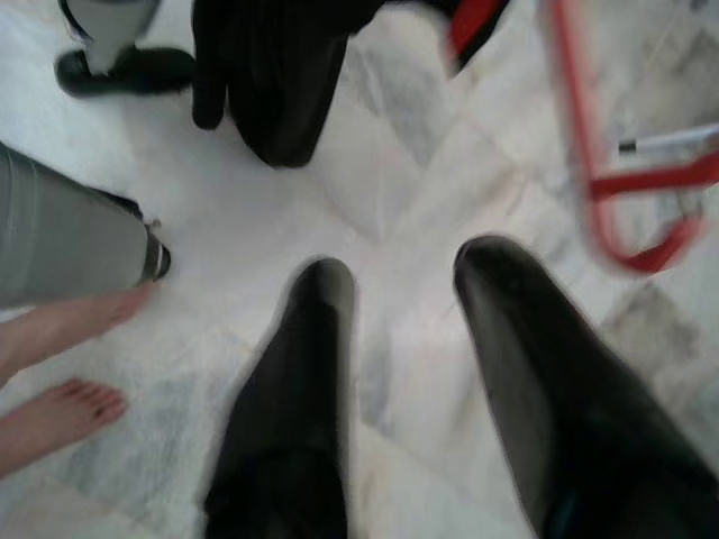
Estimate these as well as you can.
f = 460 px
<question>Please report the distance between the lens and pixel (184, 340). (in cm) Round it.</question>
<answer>Estimated at 71 centimetres.</answer>
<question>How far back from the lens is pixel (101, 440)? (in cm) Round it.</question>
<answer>Roughly 69 centimetres from the viewpoint.</answer>
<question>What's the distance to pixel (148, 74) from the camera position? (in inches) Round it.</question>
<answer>That's 27 inches.</answer>
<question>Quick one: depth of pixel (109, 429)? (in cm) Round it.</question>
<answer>69 centimetres or so.</answer>
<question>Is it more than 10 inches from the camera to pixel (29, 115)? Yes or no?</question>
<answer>yes</answer>
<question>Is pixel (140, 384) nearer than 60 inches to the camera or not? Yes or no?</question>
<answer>yes</answer>
